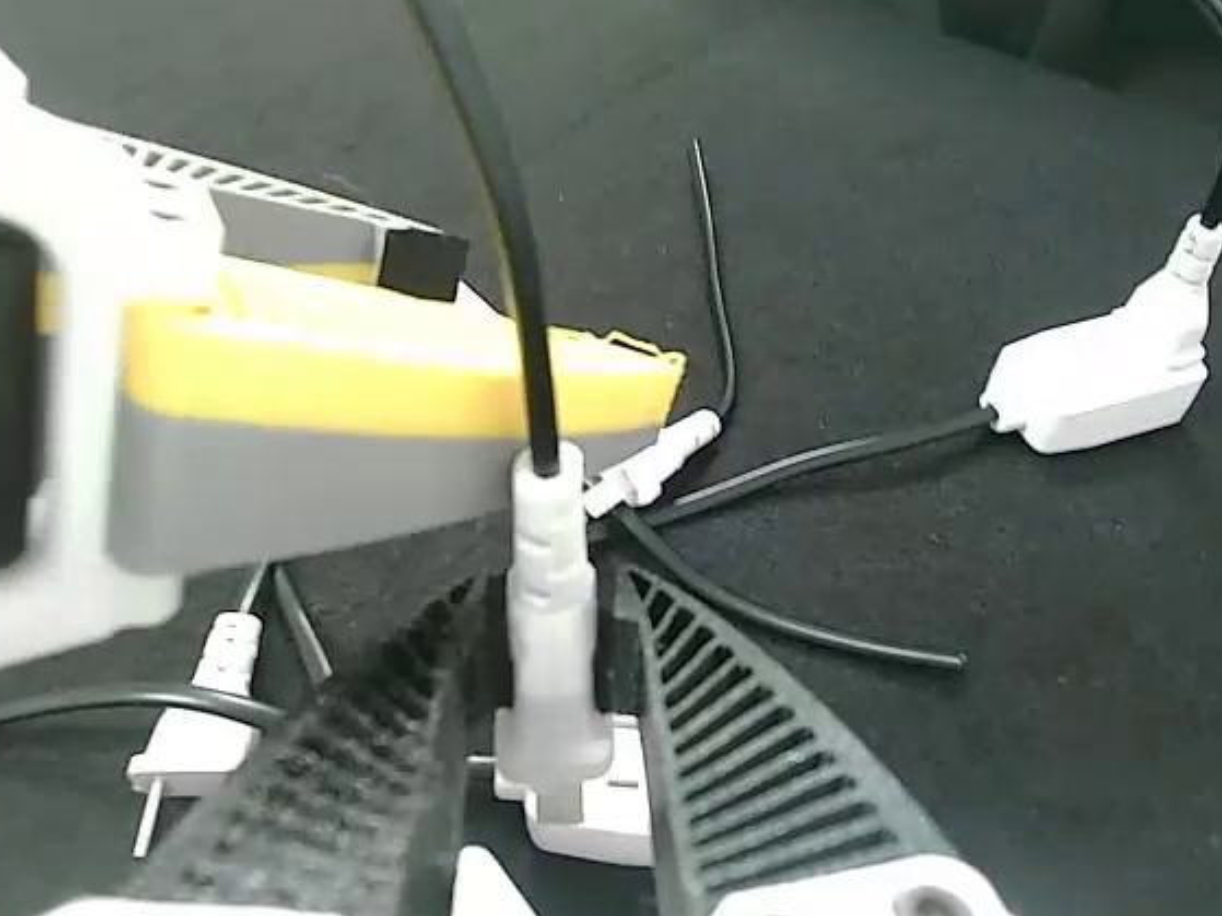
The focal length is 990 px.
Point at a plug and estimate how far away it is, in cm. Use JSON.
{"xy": [1087, 383], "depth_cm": 25.6}
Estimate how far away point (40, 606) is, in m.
0.082
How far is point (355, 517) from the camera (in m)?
0.097
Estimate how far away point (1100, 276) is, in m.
0.313
